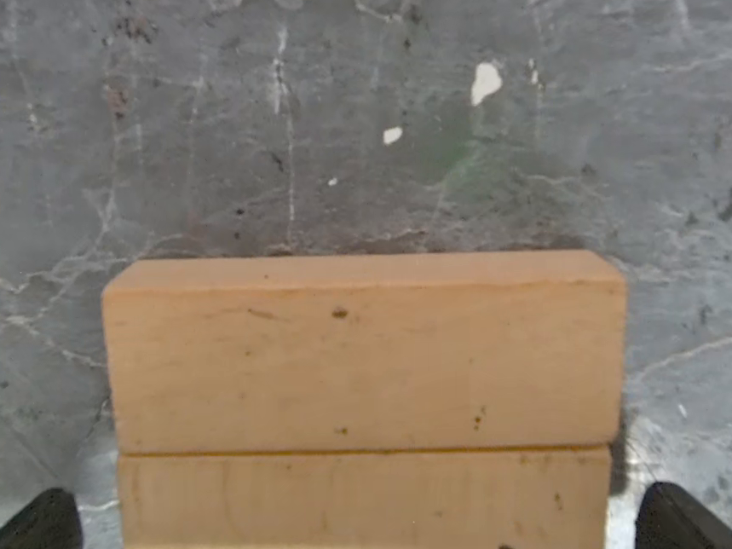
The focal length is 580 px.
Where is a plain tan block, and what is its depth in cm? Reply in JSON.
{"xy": [357, 528], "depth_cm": 8.8}
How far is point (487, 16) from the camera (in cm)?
8.9
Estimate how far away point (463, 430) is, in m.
0.09
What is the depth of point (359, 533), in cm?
8.8
